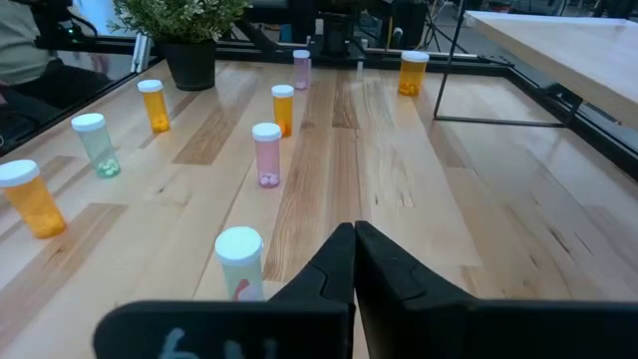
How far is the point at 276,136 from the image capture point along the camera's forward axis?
300mm

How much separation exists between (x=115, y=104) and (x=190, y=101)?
0.110 metres

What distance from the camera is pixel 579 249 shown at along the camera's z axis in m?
0.278

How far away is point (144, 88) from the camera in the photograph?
15.08 inches

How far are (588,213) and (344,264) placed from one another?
359 millimetres

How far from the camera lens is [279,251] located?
0.263m

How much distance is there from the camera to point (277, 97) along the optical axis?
1.271ft

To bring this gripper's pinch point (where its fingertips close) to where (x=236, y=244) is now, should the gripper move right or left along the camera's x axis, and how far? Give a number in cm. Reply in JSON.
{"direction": "left", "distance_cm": 6.0}

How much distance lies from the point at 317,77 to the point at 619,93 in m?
0.502

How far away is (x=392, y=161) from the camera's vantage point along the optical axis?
386 mm

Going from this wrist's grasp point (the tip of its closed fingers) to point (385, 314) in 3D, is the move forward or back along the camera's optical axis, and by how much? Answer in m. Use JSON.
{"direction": "back", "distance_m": 0.042}

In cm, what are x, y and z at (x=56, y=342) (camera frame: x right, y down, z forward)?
(-16.5, 10.0, 19.7)

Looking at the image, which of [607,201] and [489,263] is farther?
[607,201]

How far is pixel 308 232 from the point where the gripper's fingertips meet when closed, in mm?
177

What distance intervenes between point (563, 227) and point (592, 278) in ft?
0.196

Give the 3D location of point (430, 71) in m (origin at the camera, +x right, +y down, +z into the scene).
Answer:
(0.226, -0.231, 0.679)

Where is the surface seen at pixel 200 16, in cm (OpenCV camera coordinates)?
(-17.0, -22.7, 44.2)

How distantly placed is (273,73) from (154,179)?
37.0 cm

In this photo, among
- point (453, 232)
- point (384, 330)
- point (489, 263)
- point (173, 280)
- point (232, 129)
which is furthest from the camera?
point (232, 129)

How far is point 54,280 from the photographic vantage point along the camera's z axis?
0.231 metres

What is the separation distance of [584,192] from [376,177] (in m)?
0.229

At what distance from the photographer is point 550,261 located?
266 mm

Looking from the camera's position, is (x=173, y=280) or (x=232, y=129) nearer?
(x=173, y=280)

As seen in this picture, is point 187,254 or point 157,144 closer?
point 187,254

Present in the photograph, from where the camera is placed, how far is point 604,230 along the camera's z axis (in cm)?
30.0

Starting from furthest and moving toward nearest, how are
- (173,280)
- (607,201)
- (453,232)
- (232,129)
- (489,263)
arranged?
(232,129) > (607,201) > (453,232) > (489,263) > (173,280)

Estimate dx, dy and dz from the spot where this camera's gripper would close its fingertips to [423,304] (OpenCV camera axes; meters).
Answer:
(0.007, 0.003, -0.053)
